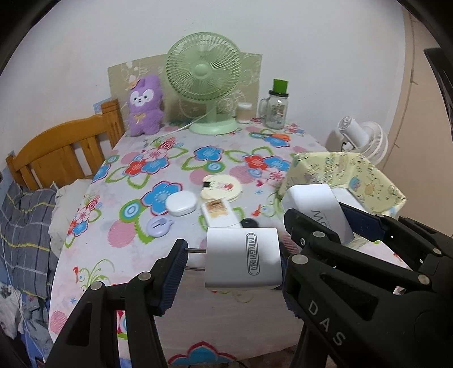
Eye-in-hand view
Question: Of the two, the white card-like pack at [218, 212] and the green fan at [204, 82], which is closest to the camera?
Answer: The white card-like pack, it seems.

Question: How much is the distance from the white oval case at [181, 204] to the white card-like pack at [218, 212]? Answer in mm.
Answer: 66 mm or so.

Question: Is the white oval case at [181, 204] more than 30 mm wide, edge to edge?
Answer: Yes

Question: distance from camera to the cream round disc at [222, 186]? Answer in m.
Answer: It's 0.329 m away.

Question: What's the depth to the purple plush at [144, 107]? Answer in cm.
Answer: The purple plush at [144, 107] sits about 47.5 cm away.

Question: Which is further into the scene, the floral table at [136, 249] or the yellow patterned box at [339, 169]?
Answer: The yellow patterned box, it's more distant.

